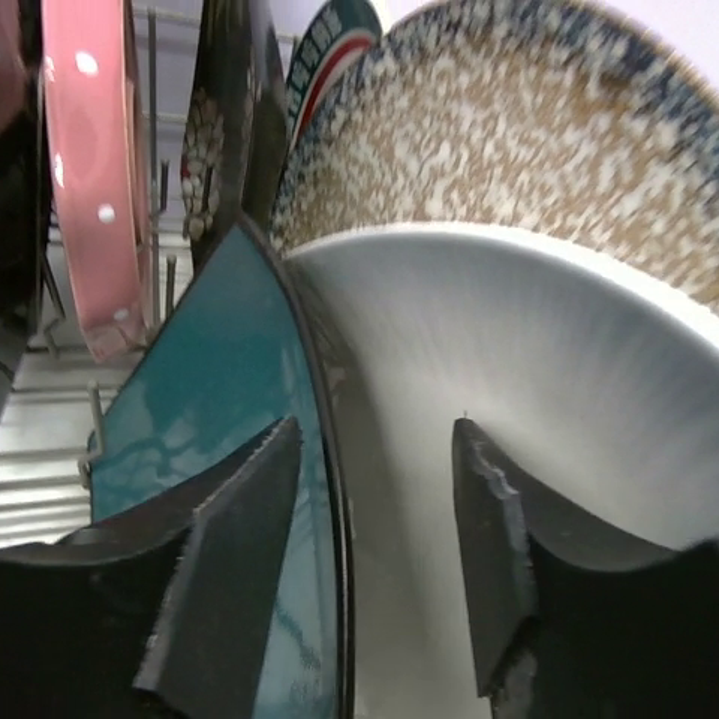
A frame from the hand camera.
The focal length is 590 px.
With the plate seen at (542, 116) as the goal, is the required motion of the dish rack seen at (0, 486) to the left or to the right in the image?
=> right
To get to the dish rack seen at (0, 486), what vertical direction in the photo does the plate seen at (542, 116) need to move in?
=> down
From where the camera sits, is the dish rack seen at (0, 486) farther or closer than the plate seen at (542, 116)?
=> farther
